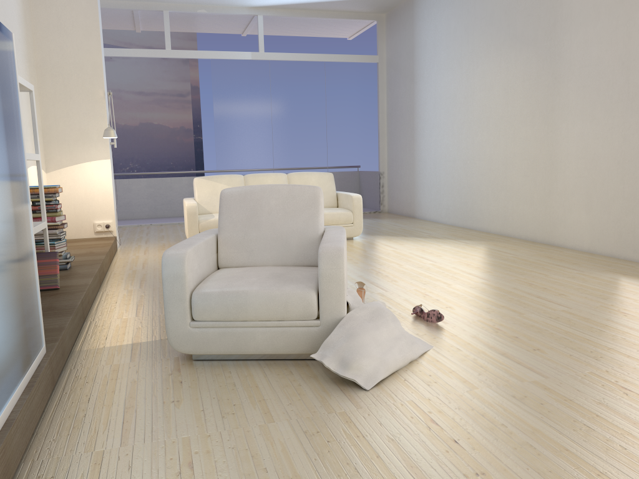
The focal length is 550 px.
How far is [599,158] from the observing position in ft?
17.7

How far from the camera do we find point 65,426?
2.14m

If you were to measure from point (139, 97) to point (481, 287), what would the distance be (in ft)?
41.1

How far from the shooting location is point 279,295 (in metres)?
2.72

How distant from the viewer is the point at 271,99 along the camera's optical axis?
9607mm

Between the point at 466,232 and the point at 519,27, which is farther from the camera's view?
the point at 466,232

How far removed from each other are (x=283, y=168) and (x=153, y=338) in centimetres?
688

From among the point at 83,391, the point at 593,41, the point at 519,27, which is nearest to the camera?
the point at 83,391

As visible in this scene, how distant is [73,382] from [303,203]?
1550 mm

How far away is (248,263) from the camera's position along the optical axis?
3.27 meters

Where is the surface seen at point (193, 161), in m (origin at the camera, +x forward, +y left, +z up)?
(16.20, 3.68, 2.29)

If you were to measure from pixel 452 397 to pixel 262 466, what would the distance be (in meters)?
0.89

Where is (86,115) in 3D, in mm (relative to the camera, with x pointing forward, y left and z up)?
(6444, 2714, 1450)

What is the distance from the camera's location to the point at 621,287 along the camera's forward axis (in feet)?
13.4

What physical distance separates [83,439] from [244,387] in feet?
2.28

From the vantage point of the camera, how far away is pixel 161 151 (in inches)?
599

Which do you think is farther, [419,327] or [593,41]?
[593,41]

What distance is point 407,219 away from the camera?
9.10m

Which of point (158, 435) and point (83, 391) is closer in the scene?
point (158, 435)

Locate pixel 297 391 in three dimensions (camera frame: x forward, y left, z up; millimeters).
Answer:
(2405, 94, -663)

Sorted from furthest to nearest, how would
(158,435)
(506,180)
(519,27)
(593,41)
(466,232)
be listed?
(466,232)
(506,180)
(519,27)
(593,41)
(158,435)

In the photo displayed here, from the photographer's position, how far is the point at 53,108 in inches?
249

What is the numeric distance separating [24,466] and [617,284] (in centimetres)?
405
